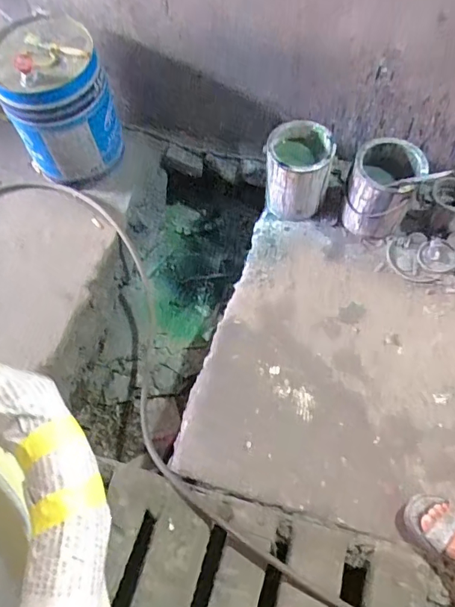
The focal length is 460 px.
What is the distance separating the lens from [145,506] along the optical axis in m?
0.981

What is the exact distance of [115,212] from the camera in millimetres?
1324

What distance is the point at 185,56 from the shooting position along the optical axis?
1.196m

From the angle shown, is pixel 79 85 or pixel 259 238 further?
pixel 259 238

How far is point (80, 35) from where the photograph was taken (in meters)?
1.137

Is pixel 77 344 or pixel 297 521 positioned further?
pixel 77 344

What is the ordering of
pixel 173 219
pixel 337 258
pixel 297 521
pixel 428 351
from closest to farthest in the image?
pixel 297 521 → pixel 428 351 → pixel 337 258 → pixel 173 219

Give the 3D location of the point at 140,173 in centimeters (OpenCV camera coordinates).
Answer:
(-27.9, -41.7, 148.1)

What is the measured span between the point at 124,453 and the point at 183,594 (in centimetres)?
45.9

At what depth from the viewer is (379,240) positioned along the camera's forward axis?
4.074ft

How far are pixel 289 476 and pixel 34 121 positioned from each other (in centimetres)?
104.3

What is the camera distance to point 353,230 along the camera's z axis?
49.10 inches

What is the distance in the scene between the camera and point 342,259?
4.014ft

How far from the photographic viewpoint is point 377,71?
1.099m

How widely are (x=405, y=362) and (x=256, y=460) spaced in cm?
42.6

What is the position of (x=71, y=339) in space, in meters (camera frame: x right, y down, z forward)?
(-0.428, 0.100, 1.266)

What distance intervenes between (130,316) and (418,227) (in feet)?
2.795

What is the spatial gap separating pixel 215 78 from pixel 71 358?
0.849 meters

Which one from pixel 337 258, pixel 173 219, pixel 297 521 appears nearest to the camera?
pixel 297 521

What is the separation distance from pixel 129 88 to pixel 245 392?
95.9cm

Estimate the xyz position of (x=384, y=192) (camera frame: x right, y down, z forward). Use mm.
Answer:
(369, -259, 1083)

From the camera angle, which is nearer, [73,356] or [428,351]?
[428,351]

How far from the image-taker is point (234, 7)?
101.6 cm
